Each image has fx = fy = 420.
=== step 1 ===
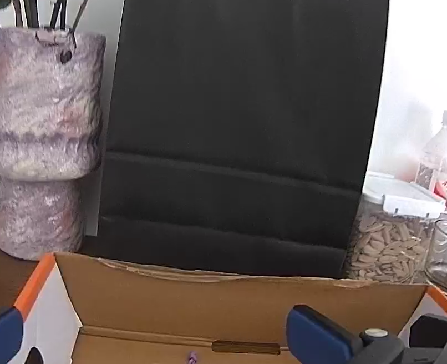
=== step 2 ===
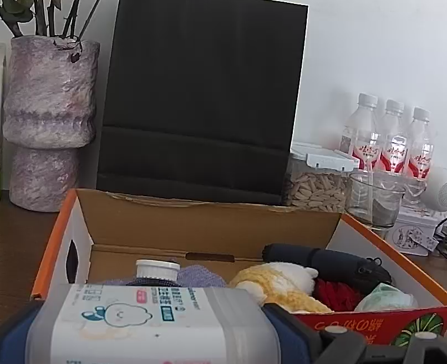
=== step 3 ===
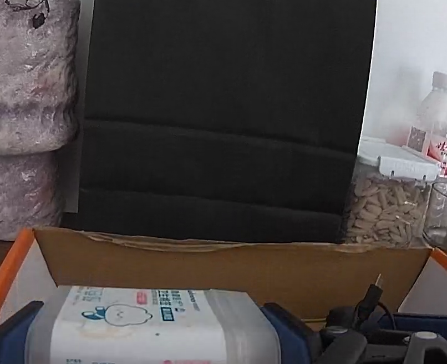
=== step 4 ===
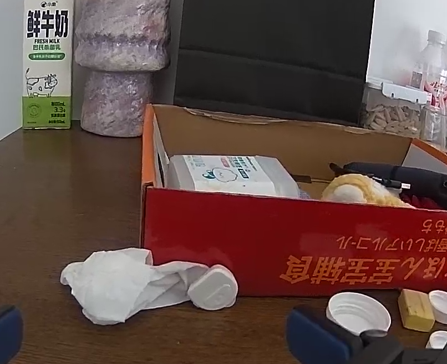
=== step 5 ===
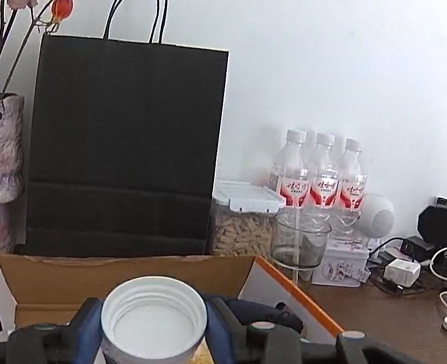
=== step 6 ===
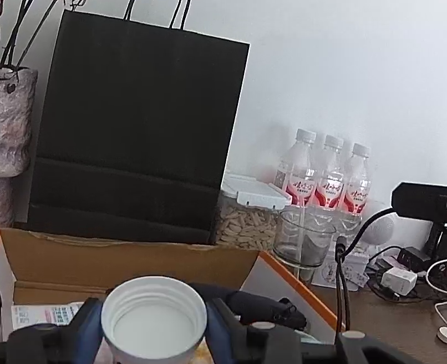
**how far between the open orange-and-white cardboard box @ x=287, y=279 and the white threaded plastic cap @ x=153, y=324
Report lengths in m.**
0.359

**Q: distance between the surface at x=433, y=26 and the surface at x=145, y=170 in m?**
0.677

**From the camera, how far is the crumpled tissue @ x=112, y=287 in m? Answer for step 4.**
0.208

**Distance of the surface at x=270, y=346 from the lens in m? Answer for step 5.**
0.092

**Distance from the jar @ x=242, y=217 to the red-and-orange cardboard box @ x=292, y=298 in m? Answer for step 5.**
0.182

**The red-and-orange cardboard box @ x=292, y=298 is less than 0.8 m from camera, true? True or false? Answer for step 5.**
true

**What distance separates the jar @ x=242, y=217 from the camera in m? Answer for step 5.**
0.611

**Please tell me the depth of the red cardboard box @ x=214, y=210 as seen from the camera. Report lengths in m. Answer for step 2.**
0.473

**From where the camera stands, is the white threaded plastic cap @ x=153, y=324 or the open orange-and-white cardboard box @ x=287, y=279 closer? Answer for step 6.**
white threaded plastic cap

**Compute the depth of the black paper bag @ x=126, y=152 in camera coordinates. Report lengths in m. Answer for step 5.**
0.548

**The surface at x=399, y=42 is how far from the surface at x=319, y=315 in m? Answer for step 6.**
0.590

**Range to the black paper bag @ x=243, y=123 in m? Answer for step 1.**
0.391

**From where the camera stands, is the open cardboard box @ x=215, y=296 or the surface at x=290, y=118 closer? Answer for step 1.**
open cardboard box @ x=215, y=296

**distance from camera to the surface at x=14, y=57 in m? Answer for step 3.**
0.315

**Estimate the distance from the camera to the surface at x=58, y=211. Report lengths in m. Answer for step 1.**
0.411

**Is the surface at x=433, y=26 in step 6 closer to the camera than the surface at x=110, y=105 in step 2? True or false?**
false

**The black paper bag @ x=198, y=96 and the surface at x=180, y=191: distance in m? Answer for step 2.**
0.133

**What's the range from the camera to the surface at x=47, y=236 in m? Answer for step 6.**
0.423

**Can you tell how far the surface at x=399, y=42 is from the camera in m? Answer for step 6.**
0.745

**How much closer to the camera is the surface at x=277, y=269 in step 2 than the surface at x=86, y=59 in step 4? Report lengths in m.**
0.155

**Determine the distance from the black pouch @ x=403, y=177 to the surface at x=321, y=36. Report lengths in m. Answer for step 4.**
0.237

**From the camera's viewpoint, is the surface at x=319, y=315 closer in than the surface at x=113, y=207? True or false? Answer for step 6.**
true

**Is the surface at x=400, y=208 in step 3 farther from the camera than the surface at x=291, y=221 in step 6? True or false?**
false

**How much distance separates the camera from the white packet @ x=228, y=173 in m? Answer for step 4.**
0.293

